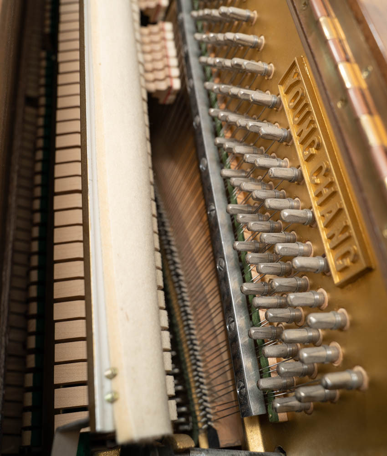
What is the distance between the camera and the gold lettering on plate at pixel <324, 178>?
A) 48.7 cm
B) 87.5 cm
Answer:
A
